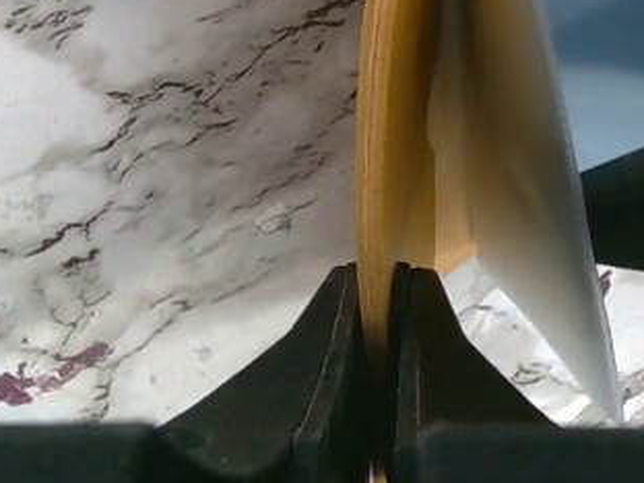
| the spot at pixel (514,62) z-depth | 120 mm |
| the spot at pixel (203,60) z-depth | 148 mm |
| nearer the camera, the spot at pixel (523,353) or the spot at pixel (211,85) | the spot at pixel (211,85) |
